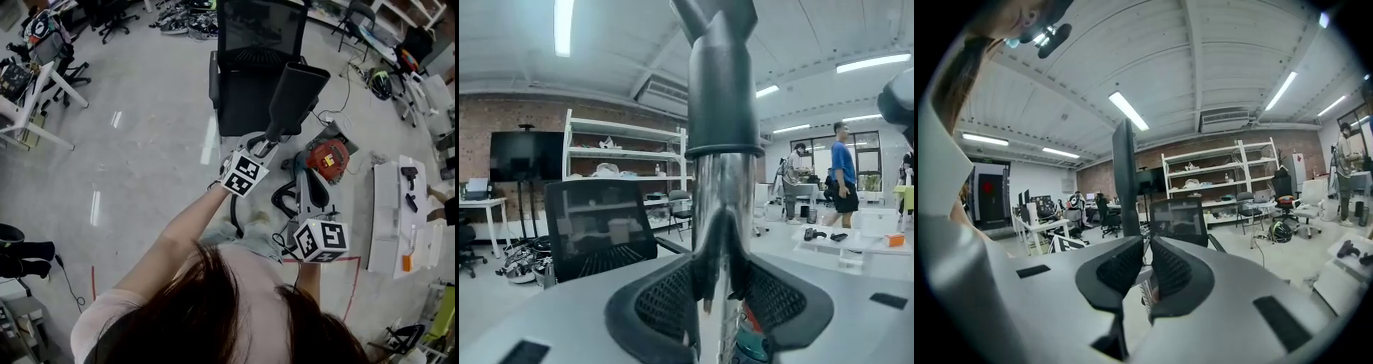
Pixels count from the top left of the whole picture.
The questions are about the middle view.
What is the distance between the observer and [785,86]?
2569 millimetres

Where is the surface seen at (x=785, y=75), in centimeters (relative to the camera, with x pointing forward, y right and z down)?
(216.5, 182.7, -210.3)

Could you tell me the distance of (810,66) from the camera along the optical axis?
1.746m

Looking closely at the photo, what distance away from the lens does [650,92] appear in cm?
276.3

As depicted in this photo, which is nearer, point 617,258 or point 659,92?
point 617,258

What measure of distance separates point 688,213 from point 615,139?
2093mm

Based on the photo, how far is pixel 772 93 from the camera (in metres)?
2.944

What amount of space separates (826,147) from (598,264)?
294.78 inches

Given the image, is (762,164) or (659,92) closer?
(659,92)

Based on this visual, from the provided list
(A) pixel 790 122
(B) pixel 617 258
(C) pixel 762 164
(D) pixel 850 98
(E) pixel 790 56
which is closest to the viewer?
(B) pixel 617 258

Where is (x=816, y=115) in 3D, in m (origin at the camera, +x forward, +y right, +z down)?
(3.388, 3.883, -2.107)

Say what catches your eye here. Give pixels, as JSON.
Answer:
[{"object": "chrome tube", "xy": [715, 228]}, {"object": "nozzle", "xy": [715, 56]}]

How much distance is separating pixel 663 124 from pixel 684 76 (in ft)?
4.186

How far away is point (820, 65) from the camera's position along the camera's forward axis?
62.96 inches

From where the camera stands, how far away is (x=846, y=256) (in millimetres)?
843

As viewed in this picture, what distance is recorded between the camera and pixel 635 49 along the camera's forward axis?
195.3cm

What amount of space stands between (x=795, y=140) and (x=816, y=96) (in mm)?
3126

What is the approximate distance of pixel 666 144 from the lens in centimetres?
368.4
